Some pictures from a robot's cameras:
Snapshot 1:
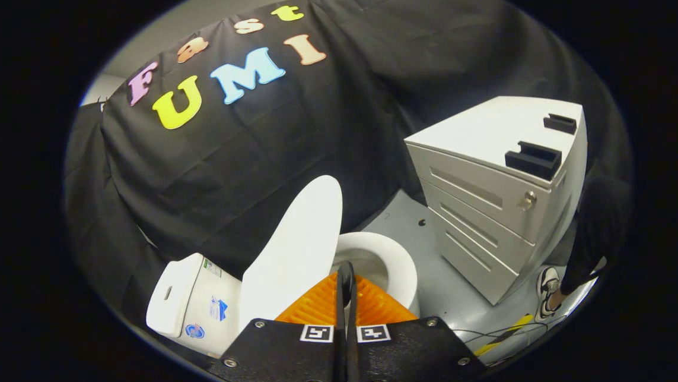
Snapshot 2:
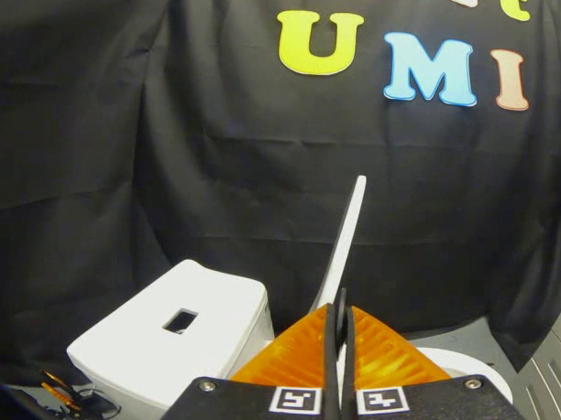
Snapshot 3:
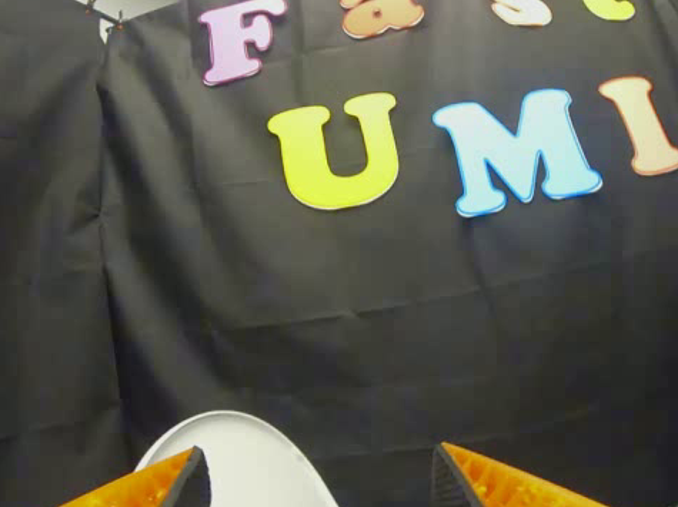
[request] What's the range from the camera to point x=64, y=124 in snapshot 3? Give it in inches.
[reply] 40.6 inches
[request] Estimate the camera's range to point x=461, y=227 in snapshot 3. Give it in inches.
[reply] 40.8 inches
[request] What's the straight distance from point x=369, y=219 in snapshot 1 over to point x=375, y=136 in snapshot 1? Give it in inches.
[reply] 23.4 inches
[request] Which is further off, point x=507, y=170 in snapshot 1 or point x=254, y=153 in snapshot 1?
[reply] point x=254, y=153 in snapshot 1
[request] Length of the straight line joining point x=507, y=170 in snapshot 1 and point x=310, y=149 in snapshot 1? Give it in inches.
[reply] 36.4 inches
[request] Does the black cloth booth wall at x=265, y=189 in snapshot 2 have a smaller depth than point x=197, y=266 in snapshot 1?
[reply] no
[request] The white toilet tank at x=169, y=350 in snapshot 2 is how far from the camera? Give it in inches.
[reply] 12.9 inches
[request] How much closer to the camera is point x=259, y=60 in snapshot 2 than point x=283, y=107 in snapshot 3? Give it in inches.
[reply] 8.4 inches
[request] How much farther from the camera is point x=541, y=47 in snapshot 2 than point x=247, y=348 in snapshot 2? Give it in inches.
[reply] 14.0 inches
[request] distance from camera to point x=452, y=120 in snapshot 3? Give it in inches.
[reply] 42.6 inches
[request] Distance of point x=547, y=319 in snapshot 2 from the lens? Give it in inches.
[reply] 34.0 inches
